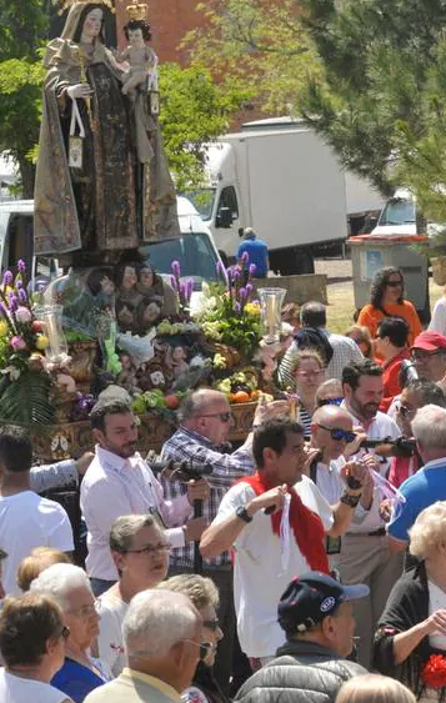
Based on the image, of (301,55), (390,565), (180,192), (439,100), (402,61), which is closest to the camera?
(390,565)

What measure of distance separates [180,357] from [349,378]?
3351mm

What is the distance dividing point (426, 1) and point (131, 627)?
22.8 m

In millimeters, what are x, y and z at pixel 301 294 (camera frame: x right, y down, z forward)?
(1280, -934, 28569)

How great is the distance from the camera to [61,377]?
459 inches

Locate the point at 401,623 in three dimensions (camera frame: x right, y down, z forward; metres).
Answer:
(0.68, 1.03, 6.62)

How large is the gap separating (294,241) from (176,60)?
20036 millimetres

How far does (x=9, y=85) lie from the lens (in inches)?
1329

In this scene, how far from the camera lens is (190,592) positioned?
556cm

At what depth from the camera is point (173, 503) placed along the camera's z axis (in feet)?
28.7

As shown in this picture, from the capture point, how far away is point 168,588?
18.3 feet

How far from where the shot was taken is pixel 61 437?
11586mm

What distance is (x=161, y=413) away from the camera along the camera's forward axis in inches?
473

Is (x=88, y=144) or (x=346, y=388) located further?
(x=88, y=144)

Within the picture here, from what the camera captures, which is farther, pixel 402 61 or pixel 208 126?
pixel 208 126

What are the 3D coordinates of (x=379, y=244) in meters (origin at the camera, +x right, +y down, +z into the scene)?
(2.20, -1.51, 24.74)

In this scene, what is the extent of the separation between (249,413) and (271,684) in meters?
7.13

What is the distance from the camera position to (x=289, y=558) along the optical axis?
7448mm

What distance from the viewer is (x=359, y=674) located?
496 cm

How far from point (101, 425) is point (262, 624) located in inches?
63.2

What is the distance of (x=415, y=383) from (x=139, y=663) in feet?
17.2

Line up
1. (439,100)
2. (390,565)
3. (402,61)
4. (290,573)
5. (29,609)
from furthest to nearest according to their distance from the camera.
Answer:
(402,61) > (439,100) > (390,565) > (290,573) > (29,609)

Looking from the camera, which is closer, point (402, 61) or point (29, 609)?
point (29, 609)
